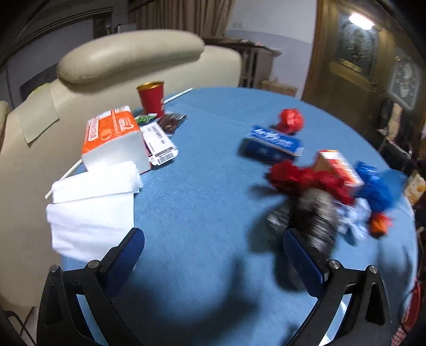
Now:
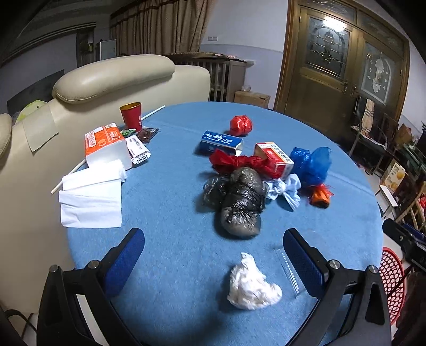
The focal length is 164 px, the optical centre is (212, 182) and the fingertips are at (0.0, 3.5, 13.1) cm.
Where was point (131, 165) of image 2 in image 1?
[148, 166]
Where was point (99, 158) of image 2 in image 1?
[102, 158]
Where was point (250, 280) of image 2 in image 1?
out of view
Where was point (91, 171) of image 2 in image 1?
[90, 178]
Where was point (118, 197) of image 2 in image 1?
[128, 221]
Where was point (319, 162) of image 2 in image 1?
[388, 187]
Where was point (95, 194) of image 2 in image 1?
[95, 215]
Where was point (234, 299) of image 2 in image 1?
out of view
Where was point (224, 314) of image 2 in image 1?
out of view
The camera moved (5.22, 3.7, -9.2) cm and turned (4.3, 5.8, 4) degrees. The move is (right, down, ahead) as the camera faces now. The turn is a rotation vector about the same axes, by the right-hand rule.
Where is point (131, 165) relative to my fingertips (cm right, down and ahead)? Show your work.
Same point in image 1: (148, 166)
Lens distortion: too large to triangulate
Depth by eye ~ 31.2 cm
Right of the camera ~ -17.0 cm
Down from the camera ~ -3.7 cm
Offset = (right, down, depth) - fingertips = (-17.0, -3.7, 31.2) - (0.0, 3.5, 13.1) = (-17.0, -7.2, 18.1) cm
Would the fingertips close on that exact spot? no
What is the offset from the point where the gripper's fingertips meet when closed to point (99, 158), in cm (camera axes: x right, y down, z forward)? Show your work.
Same point in image 1: (102, 158)
Lens distortion: too large to triangulate
Depth by eye ~ 25.0 cm
Right of the camera ~ -20.8 cm
Down from the camera ~ -4.5 cm
Offset = (right, down, depth) - fingertips = (-20.8, -4.5, 25.0) - (0.0, 3.5, 13.1) = (-20.8, -8.0, 11.9) cm
Would the fingertips close on that exact spot? no
